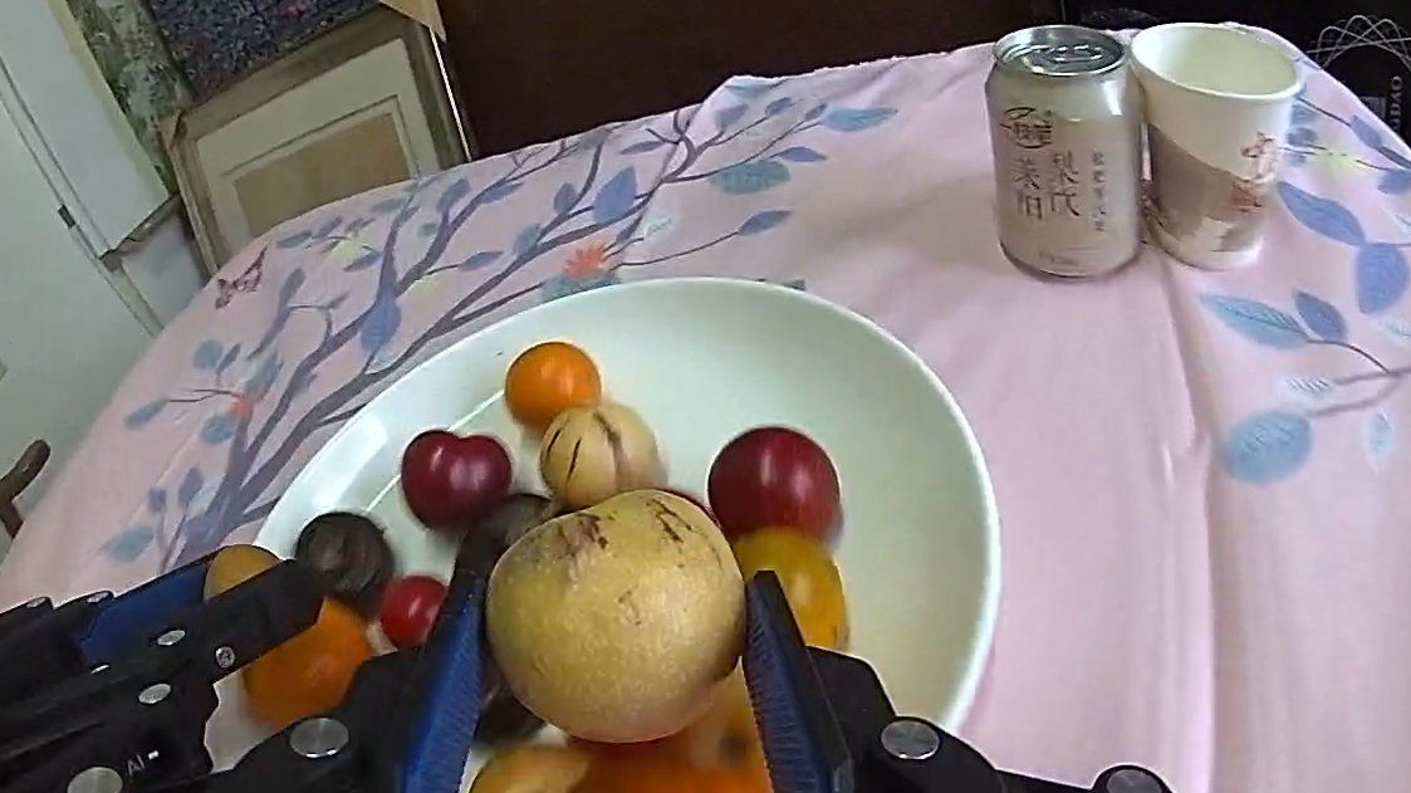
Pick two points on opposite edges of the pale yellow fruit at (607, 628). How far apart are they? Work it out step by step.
True size ≈ 3.9 cm
Edge pixels: (500, 668), (740, 579)
Size in the image = √((740 − 500)² + (668 − 579)²) = 256 px
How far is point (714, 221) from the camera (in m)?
0.386
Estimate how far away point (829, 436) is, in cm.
25.0
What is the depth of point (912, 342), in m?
0.282
